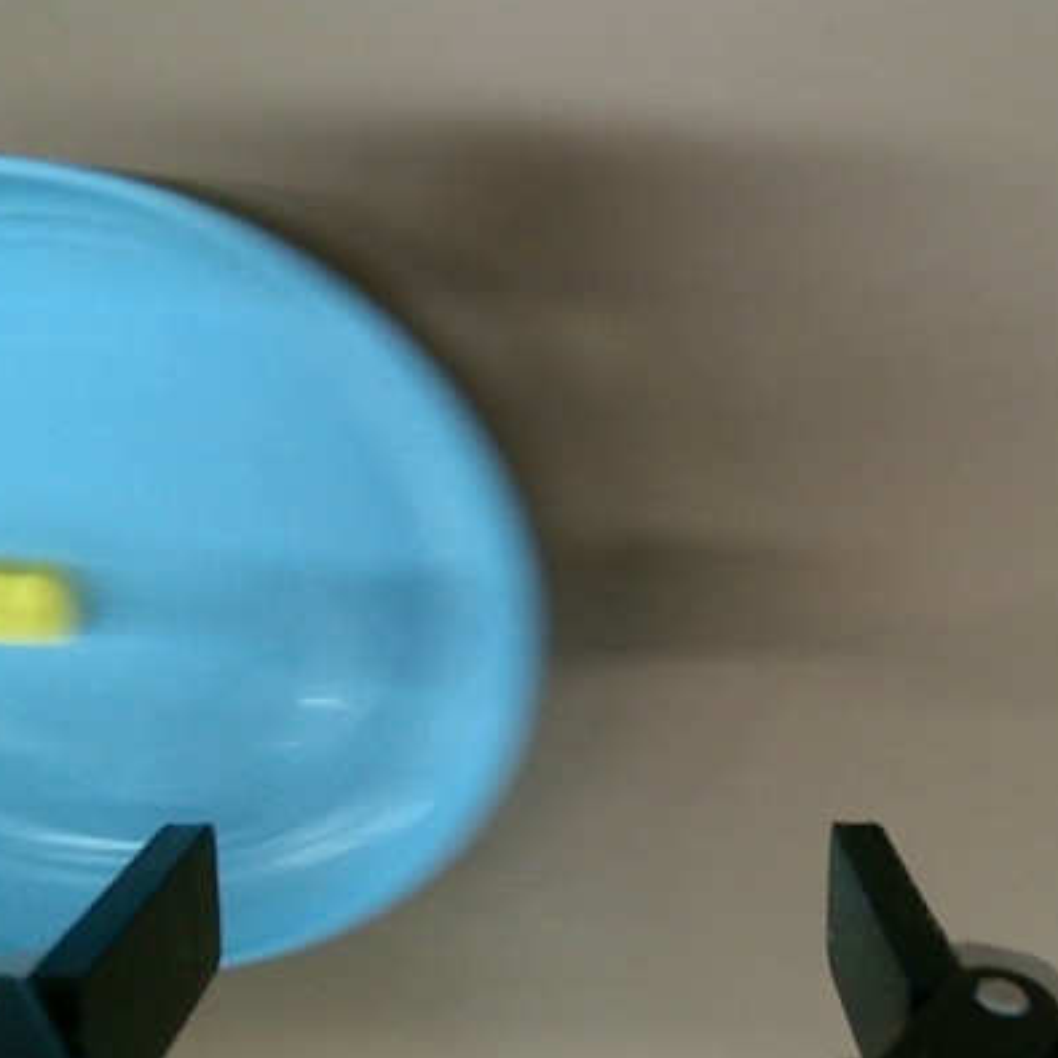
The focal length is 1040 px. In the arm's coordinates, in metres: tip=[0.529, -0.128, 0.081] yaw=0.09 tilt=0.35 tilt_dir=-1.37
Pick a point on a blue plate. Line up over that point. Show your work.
Blue plate: at (38, 389)
Spot straight below the gripper: (532, 567)
Error right in the image ≈ -0.101 m
Error up in the image ≈ 0.049 m
Image right, in the arm's axes = (cos(yaw), sin(yaw)) = (cos(0.09), sin(0.09)) = (0.996, 0.090)
Image up, in the arm's axes = (-sin(yaw), cos(yaw)) = (-0.090, 0.996)
Move = error right * image right + error up * image up = -0.101 * (0.996, 0.090) + 0.049 * (-0.090, 0.996) = (-0.105, 0.040) m
Goal = tip + move = (0.529, -0.128) + (-0.105, 0.040) = (0.424, -0.088) m
Length of the move = sqrt((-0.105)^2 + 0.040^2) = 0.112 m
Lined up to begin with (within 0.02 m)? 0.112 >= 0.02, so no
